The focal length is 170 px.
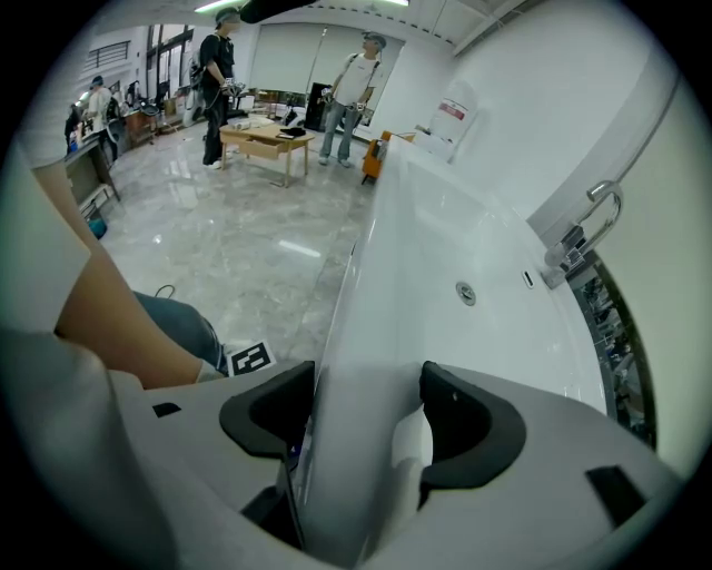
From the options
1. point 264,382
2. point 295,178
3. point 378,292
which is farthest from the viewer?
point 295,178

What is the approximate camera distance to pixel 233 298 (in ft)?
2.52

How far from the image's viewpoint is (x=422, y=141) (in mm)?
995

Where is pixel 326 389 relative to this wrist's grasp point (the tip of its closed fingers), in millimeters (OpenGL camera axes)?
(-10, 3, 34)

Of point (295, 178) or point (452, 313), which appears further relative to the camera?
point (295, 178)

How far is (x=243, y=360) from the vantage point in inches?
7.48

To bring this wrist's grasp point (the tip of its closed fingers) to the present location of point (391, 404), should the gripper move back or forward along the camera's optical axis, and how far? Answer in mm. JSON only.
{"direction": "back", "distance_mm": 32}

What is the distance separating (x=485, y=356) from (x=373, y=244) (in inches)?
13.35

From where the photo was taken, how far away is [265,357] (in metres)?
0.20

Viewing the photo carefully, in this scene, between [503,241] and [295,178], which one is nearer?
[503,241]

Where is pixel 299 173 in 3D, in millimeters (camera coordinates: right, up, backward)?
(-676, 1200, -1569)

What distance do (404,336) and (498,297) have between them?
38.8cm

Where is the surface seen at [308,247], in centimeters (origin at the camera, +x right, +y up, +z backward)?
(-35.6, 24.1, -107.7)

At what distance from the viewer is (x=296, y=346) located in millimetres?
756

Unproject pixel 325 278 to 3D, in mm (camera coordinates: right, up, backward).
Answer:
(-220, 30, -991)

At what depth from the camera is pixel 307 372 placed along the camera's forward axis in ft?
0.25

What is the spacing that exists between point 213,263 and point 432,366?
120.8 centimetres

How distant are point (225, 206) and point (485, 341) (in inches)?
68.05

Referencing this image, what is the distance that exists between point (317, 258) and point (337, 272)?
0.16 meters

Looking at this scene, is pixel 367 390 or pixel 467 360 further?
pixel 467 360

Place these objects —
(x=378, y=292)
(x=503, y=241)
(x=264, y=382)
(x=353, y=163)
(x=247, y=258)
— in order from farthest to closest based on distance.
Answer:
1. (x=353, y=163)
2. (x=247, y=258)
3. (x=503, y=241)
4. (x=378, y=292)
5. (x=264, y=382)

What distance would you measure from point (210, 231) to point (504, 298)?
157.2 cm

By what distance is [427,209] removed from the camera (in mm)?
465

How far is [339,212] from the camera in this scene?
136.7 centimetres

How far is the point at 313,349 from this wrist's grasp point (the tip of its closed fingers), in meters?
0.75

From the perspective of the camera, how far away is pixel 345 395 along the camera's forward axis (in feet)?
0.23

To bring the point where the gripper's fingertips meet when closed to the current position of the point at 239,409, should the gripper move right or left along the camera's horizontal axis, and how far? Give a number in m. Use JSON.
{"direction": "left", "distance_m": 0.034}
